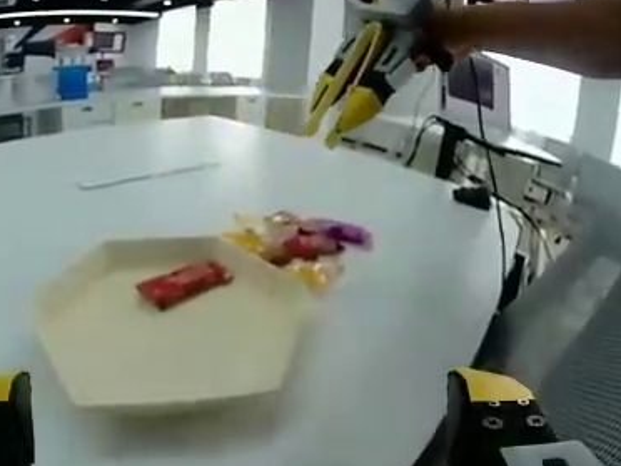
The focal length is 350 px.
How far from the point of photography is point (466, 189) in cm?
72.9

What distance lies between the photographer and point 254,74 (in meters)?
5.020

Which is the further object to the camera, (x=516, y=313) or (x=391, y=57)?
(x=516, y=313)

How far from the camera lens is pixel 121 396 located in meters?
0.183

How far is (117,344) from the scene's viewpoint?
0.222 m

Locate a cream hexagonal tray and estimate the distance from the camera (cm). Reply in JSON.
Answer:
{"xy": [124, 349], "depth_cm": 22.0}

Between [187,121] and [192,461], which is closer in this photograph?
[192,461]

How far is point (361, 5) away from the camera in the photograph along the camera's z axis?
11.91 inches

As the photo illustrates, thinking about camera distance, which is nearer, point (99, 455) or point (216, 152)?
point (99, 455)

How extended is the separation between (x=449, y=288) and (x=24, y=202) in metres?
0.609

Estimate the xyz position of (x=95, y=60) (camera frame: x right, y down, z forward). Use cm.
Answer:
(-306.3, -259.7, 407.2)

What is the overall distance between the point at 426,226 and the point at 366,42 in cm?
32.6

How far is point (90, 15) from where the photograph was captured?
480.0 cm

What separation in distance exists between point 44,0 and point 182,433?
730.7 cm

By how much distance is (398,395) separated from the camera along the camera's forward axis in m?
0.239

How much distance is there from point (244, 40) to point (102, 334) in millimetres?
5665

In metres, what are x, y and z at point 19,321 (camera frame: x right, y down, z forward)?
(-0.237, 0.078, 0.213)

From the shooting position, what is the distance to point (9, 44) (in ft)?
13.146
